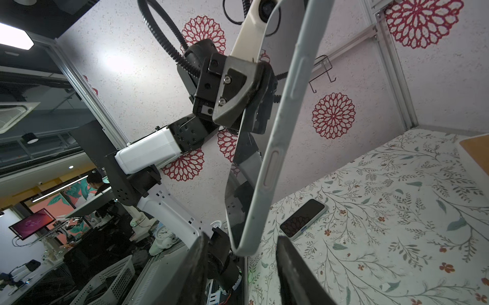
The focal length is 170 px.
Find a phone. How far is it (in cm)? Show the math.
Position in the image: (309, 212)
Edges: (297, 210), (310, 225)
Apparent size = sqrt((310 - 297)^2 + (225 - 210)^2) = 20 px
Real size: about 6.4 cm
Depth = focal length * real size / apparent size = 170 * 6.4 / 20 = 54.4 cm
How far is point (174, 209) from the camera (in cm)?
42.4
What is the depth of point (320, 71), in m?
0.628
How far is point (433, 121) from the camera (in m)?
0.593
